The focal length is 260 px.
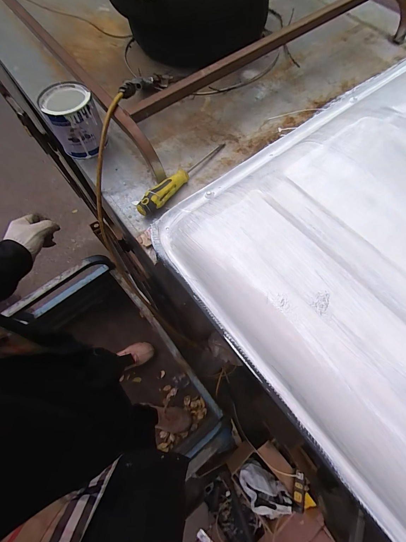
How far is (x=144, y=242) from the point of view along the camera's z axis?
0.421m

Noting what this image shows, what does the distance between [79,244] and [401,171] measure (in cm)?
212.5

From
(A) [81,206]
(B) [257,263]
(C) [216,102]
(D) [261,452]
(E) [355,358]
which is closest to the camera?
(E) [355,358]

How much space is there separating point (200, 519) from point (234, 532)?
19.4cm

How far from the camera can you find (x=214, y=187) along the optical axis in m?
0.459

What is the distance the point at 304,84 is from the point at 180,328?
1.030 metres

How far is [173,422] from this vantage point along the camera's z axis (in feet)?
3.984

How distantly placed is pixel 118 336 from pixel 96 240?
987 millimetres

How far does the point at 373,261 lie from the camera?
0.323 meters

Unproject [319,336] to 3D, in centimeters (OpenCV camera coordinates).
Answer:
(13.8, 7.8, 30.5)

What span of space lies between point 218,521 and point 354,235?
1842mm

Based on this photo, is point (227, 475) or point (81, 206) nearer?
point (227, 475)

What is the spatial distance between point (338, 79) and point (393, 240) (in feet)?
1.494

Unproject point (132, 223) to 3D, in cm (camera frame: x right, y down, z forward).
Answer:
(-12.2, -8.3, 44.3)

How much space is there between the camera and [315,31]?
0.636 metres

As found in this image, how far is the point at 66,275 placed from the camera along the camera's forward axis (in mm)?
1107

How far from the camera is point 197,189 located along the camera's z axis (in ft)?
1.519

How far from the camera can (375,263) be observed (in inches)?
12.68

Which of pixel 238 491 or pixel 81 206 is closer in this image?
pixel 238 491

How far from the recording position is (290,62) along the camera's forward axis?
0.602m

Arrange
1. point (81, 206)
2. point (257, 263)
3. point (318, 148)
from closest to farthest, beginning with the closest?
1. point (257, 263)
2. point (318, 148)
3. point (81, 206)

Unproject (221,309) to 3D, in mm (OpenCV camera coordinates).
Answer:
(26, 55, 368)

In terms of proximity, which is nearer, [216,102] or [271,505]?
[216,102]
